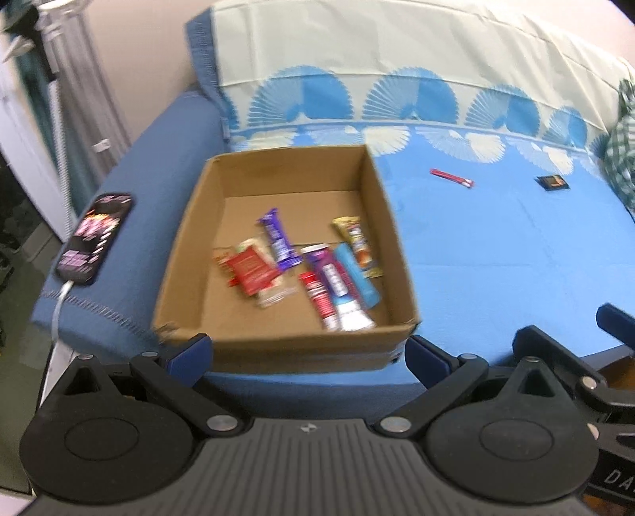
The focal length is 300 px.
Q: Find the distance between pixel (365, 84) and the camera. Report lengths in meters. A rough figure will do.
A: 0.63 m
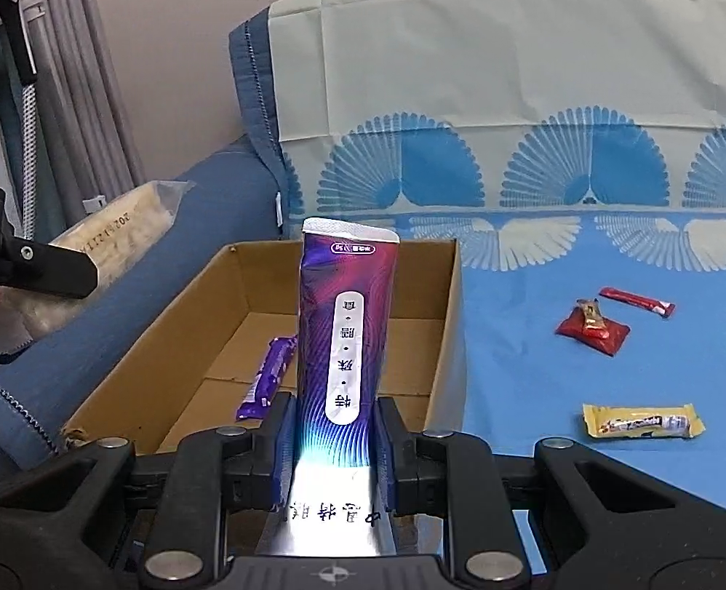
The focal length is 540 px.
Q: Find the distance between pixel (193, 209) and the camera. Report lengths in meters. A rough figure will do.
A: 0.72 m
